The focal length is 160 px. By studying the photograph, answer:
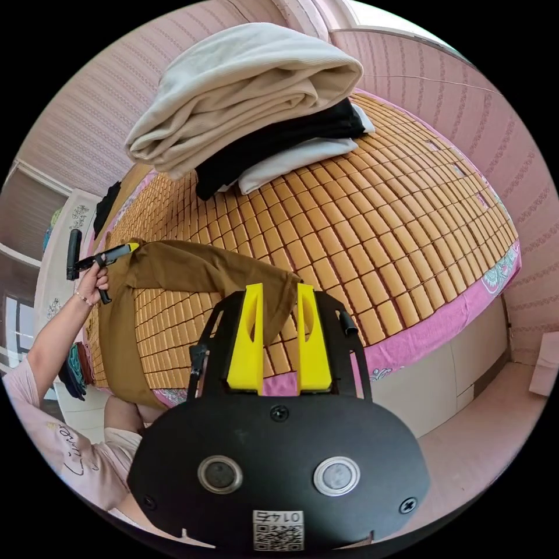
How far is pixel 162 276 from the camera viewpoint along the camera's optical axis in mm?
281

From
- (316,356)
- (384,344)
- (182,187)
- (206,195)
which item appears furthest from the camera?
(182,187)

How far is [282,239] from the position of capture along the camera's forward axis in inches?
8.52

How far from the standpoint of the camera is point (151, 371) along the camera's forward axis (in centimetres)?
25.5

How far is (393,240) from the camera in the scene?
168 millimetres

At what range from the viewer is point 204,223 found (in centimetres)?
27.8

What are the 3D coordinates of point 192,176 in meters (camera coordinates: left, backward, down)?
(0.245, -0.354, -0.304)

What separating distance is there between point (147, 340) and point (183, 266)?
19.3 cm

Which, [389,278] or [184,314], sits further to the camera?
[184,314]

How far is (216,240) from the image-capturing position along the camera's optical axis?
0.841 ft

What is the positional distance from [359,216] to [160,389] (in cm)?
46.9

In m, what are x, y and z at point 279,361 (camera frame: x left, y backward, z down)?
(0.002, -0.183, 0.091)

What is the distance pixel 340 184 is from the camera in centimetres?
20.6

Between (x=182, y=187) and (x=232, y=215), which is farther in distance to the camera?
(x=182, y=187)

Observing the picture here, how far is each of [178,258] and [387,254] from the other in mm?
336

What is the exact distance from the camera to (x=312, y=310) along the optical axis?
8.9 cm

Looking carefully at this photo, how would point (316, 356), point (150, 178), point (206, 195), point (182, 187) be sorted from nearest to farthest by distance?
point (316, 356) → point (206, 195) → point (182, 187) → point (150, 178)

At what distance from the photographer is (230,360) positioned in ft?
0.217

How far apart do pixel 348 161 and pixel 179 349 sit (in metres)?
0.430

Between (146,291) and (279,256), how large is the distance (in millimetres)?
325

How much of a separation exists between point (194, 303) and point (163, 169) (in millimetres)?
212

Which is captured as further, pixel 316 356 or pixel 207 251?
pixel 207 251

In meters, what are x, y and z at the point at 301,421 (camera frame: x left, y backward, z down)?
(-0.007, -0.041, 0.043)
